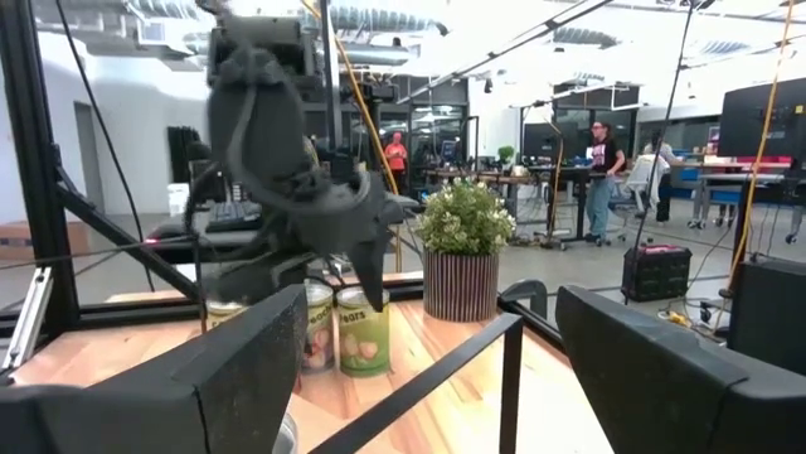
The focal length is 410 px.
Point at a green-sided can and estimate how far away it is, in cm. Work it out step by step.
Pixel: (365, 361)
Opposite edges: (339, 332), (388, 331)
Size in the image = √((388 − 339)² + (332 − 331)²) = 49 px
True size ≈ 6.1 cm
Distance from the camera = focal length × true size ÷ size in the image = 410 × 6.1 ÷ 49 = 51.0 cm
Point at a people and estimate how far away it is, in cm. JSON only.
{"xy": [606, 151], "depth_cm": 421.8}
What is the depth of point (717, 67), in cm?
465.2
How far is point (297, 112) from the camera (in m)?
0.26
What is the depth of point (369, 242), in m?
0.37
